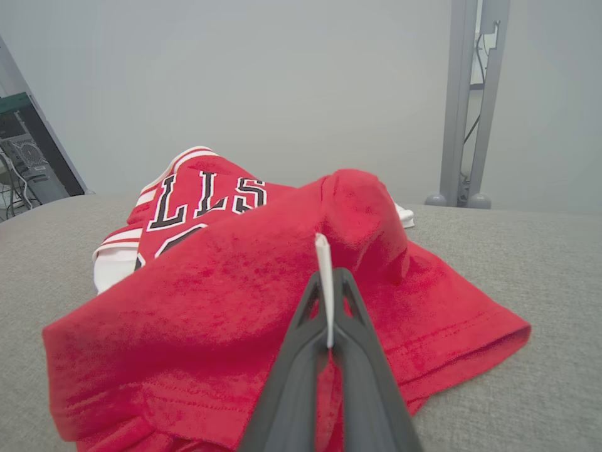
[request] The spot at pixel [46, 46] vs the spot at pixel [327, 125]: how much deeper into the scene is the first, in millimetres?
[reply] 119
[request] Which is nearer to us in this shot, the spot at pixel [52, 189] or the spot at pixel [186, 359]?
[reply] spot at pixel [186, 359]
[request] depth of the spot at pixel [300, 223]
Report lengths in millimetres.
[reply] 123
[request] Find the depth of the spot at pixel [554, 262]. Report lengths in millimetres.
[reply] 198
[request] depth from camera for the spot at pixel [56, 262]
Report lengths in millimetres.
[reply] 308
